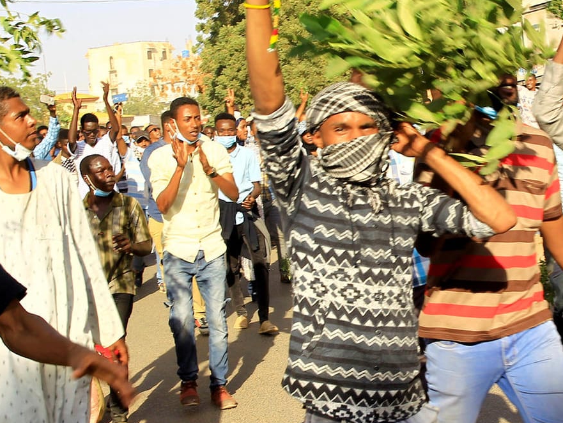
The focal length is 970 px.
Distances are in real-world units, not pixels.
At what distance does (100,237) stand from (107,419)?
141cm

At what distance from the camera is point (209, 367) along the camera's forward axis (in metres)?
7.65

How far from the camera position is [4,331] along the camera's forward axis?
3056 mm

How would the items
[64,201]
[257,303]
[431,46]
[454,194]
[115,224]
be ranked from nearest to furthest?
[431,46] → [454,194] → [64,201] → [115,224] → [257,303]

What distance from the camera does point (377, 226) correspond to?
121 inches

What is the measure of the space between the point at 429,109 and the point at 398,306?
0.66 meters

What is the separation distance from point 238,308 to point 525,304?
6971mm

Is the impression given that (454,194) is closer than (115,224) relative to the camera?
Yes

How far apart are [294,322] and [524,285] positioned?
3.29 ft

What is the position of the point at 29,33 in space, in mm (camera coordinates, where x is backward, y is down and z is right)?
(-5636, -976, -1375)

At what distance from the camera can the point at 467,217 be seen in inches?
124

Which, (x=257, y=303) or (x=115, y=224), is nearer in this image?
(x=115, y=224)

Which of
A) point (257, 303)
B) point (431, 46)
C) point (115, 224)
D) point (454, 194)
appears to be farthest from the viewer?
point (257, 303)

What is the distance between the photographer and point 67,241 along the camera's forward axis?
507cm

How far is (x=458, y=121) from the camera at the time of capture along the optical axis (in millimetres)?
3117

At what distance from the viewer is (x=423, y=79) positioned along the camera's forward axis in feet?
10.3

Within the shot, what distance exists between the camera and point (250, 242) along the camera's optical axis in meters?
9.91

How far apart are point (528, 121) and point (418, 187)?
1920mm

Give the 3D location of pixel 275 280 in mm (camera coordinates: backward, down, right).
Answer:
(-13144, 930, -72)

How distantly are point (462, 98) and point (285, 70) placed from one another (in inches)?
1301

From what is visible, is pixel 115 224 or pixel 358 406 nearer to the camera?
pixel 358 406

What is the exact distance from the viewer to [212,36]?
1567 inches

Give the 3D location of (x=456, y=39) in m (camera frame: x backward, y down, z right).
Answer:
(-2.97, -0.53, 0.54)
